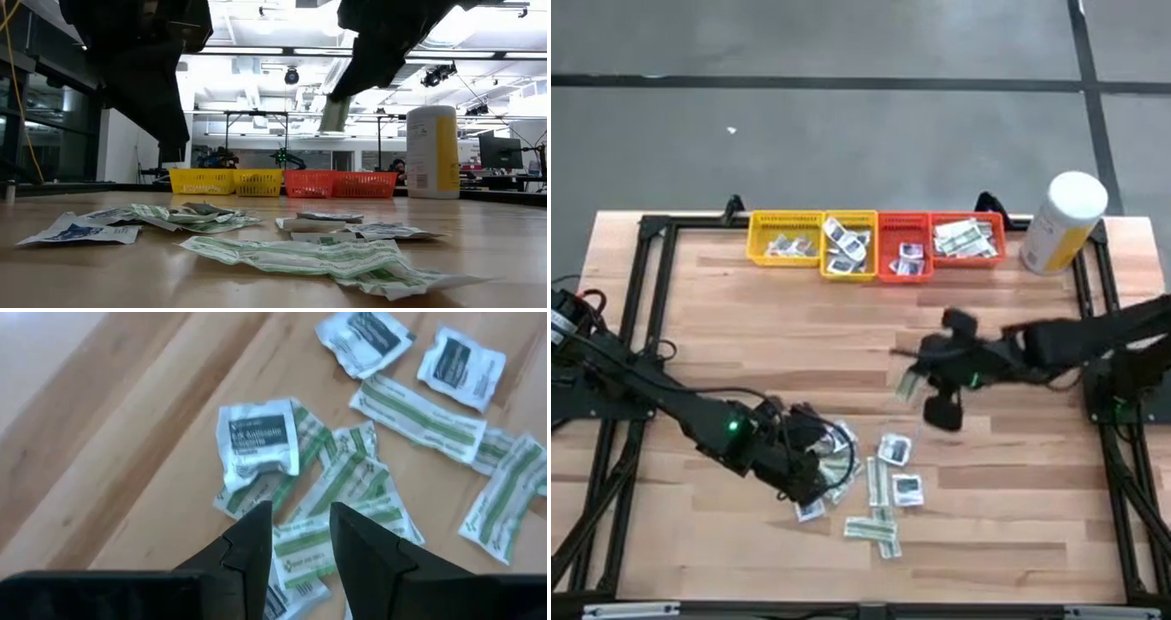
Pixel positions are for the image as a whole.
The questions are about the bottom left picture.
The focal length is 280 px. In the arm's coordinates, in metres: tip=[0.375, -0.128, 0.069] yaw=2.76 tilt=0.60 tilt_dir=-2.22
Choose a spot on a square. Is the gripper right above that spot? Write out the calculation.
Square: at (256, 440)
Spot straight below the gripper: (274, 522)
Offset right in the image ≈ -0.012 m
Offset up in the image ≈ 0.049 m
Image right, in the arm's axes = (cos(yaw), sin(yaw)) = (cos(2.76), sin(2.76)) = (-0.928, 0.372)
Image up, in the arm's axes = (-sin(yaw), cos(yaw)) = (-0.372, -0.928)
Move = offset right × image right + offset up × image up = -0.012 × (-0.928, 0.372) + 0.049 × (-0.372, -0.928) = (-0.007, -0.050) m
Target = tip + move = (0.375, -0.128) + (-0.007, -0.050) = (0.368, -0.178) m
Distance to move = √((-0.007)² + (-0.050)²) = 0.050 m
Lined up (within 0.02 m)? 0.050 ≥ 0.02, so no
